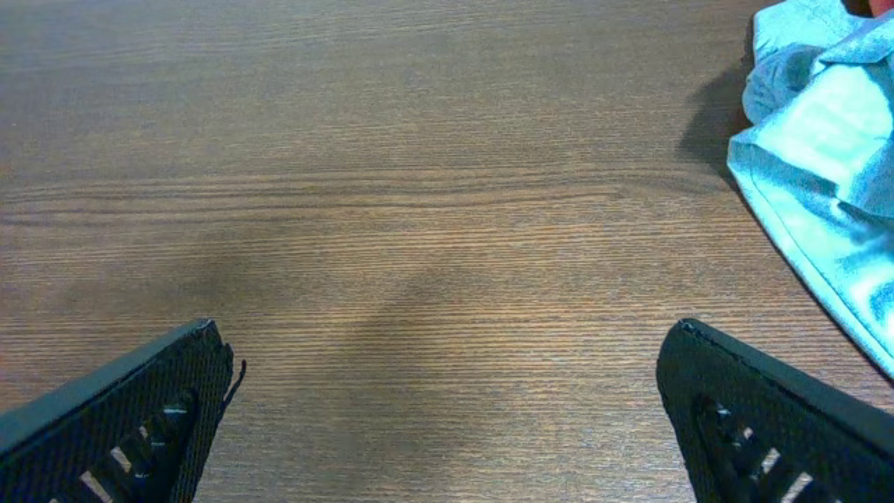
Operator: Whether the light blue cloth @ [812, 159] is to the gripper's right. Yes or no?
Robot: yes
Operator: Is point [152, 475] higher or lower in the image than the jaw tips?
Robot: lower
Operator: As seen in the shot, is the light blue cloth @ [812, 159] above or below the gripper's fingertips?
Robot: above
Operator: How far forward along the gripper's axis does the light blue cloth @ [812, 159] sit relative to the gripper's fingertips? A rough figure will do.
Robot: 15 cm
